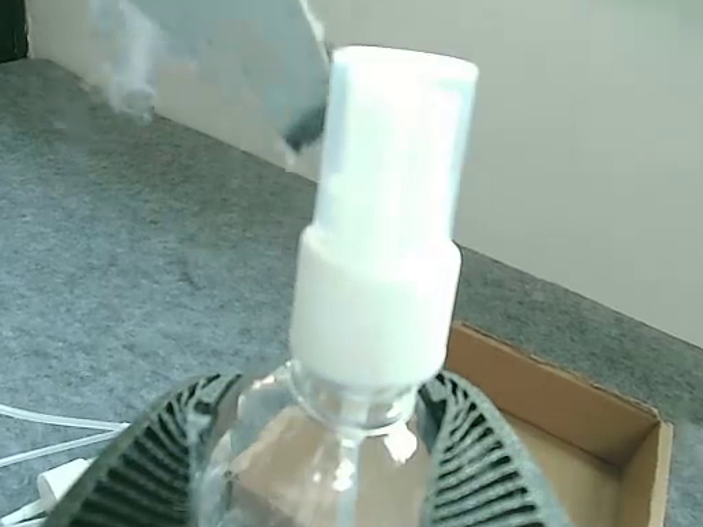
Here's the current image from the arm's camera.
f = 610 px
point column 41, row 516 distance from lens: 0.251 meters
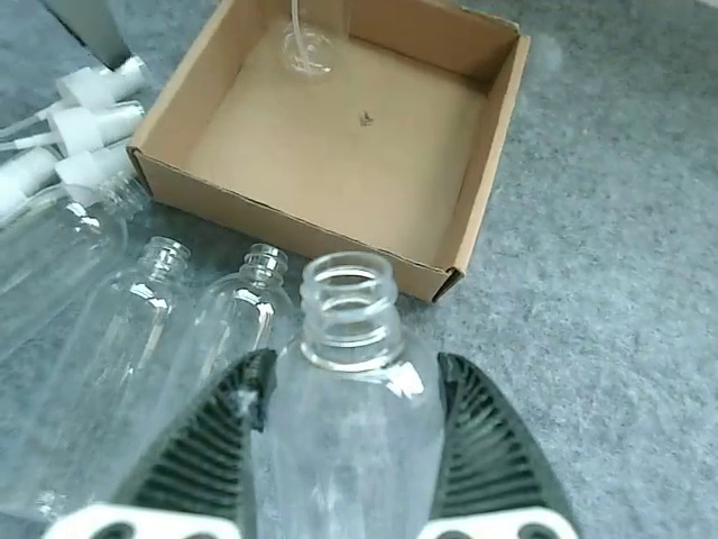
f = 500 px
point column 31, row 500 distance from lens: 0.194 meters
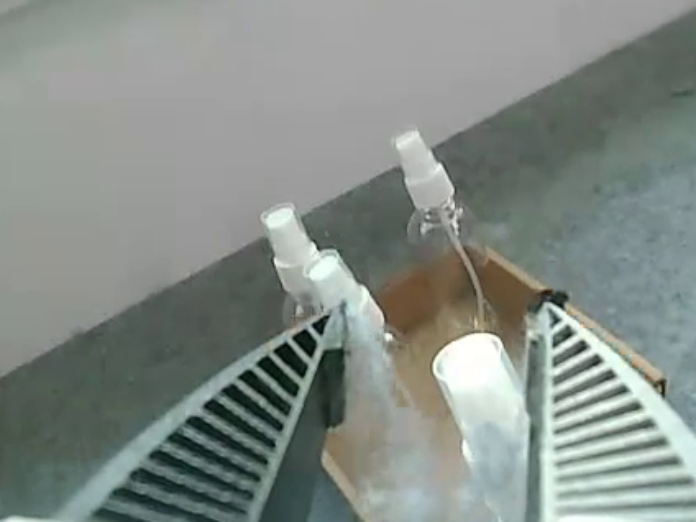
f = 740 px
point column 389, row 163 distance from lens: 0.608 meters
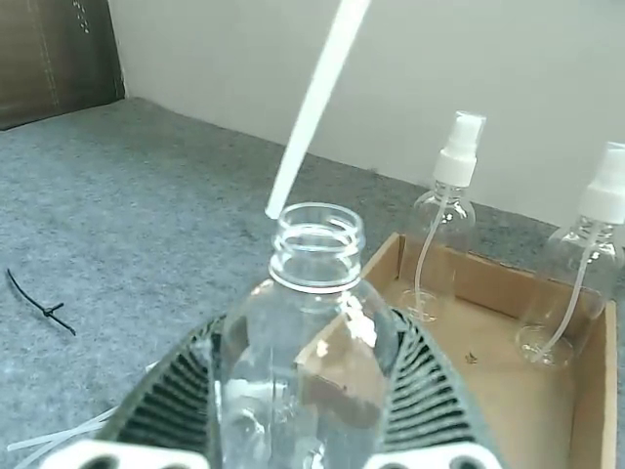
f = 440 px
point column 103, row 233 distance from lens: 0.401 meters
